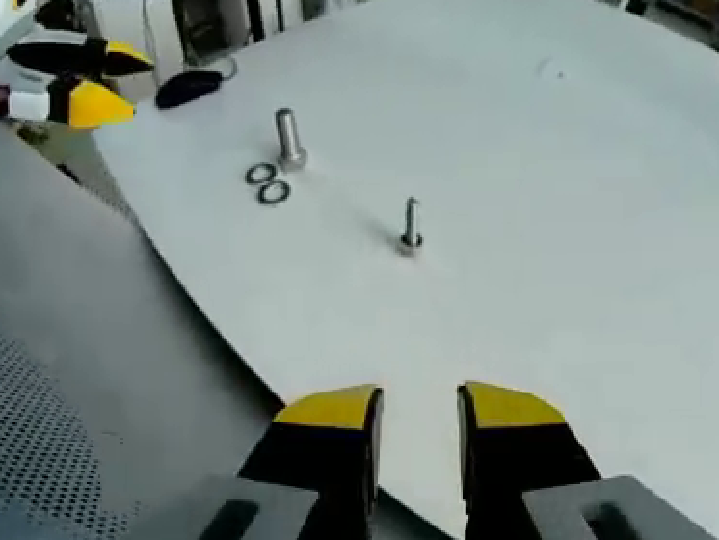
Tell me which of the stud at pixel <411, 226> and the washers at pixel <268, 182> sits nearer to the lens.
The stud.

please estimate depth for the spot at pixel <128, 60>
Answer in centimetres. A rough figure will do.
27 cm.

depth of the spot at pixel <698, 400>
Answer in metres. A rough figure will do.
0.24 m.

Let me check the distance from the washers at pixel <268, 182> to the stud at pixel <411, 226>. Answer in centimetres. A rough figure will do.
18 cm.

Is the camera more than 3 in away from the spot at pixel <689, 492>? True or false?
True.

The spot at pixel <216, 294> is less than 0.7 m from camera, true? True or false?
True.

